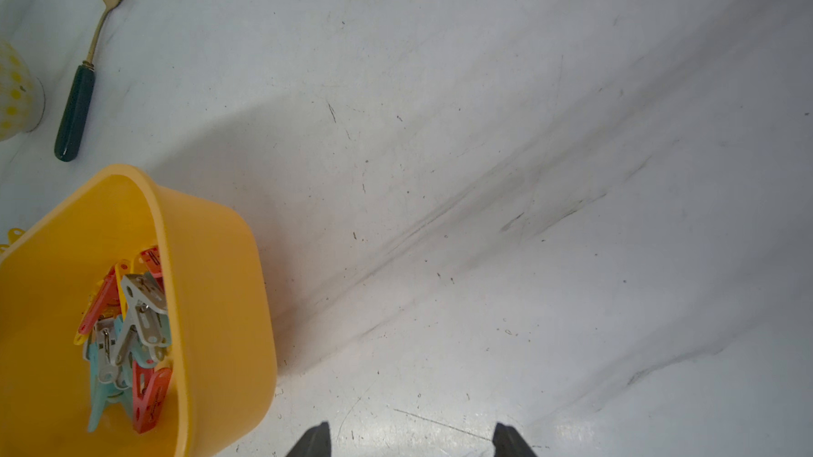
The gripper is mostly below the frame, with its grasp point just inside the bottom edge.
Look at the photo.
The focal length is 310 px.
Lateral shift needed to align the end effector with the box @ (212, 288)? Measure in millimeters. 109 mm left
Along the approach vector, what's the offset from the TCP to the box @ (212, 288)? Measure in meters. 0.078 m
